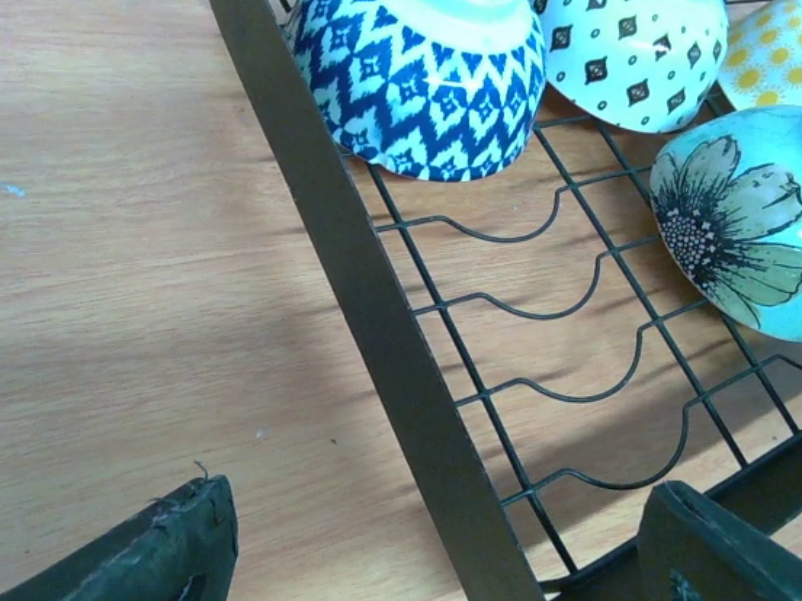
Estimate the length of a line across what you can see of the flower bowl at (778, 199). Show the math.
Real size ~ 10.3 cm
Edges: (771, 106), (793, 340)
Size in pixels = sqrt((793 - 771)**2 + (340 - 106)**2) = 235 px
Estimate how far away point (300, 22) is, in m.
0.216
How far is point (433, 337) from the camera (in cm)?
22.8
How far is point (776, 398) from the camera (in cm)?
24.2
